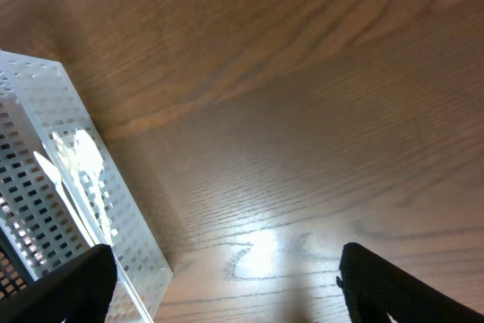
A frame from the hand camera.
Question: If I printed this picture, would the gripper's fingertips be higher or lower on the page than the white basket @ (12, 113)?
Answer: lower

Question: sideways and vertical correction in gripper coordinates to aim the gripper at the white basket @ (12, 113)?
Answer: left: 282 mm and down: 32 mm

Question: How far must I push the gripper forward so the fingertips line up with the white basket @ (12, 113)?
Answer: approx. 303 mm

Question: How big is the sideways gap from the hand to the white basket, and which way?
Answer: left: 282 mm

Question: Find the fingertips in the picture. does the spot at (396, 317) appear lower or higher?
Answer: lower

